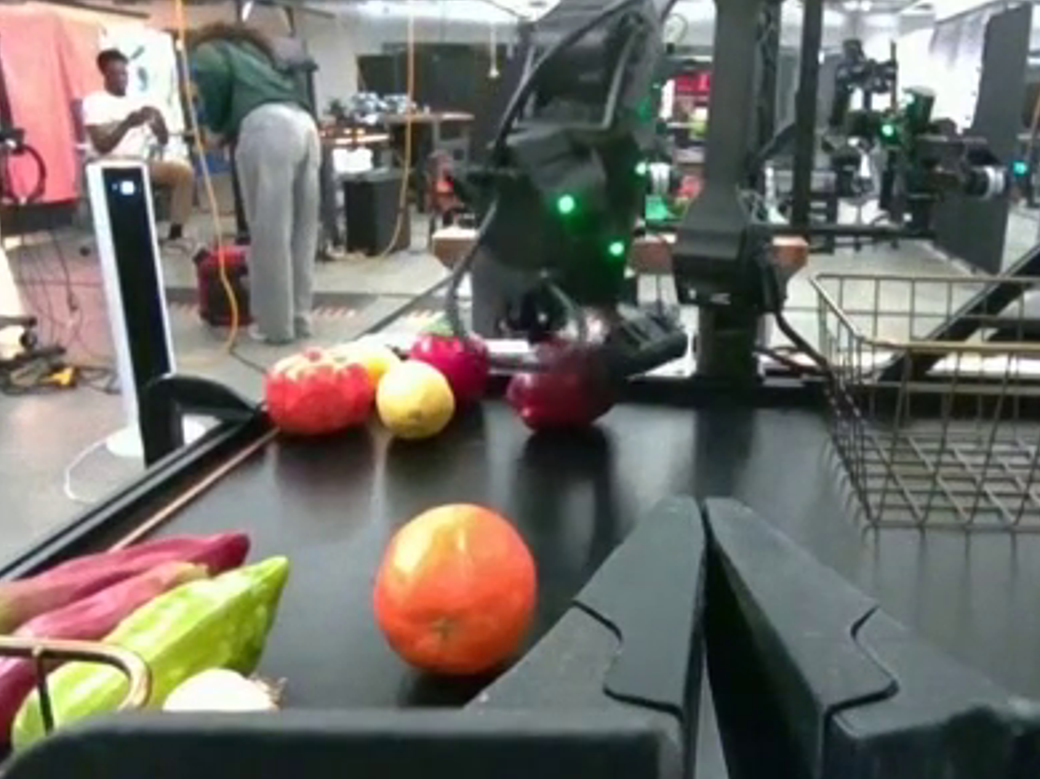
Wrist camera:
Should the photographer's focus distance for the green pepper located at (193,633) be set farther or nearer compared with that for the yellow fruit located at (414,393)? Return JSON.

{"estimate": "nearer"}

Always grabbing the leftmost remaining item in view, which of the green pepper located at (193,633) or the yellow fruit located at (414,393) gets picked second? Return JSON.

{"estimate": "the yellow fruit"}

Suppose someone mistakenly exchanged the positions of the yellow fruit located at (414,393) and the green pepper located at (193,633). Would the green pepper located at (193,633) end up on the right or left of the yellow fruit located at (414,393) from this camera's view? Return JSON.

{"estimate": "right"}

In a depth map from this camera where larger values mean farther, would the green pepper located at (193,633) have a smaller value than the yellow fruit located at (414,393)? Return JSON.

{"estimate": "yes"}

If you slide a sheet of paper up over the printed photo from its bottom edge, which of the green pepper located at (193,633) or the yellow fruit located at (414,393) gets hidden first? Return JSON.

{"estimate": "the green pepper"}

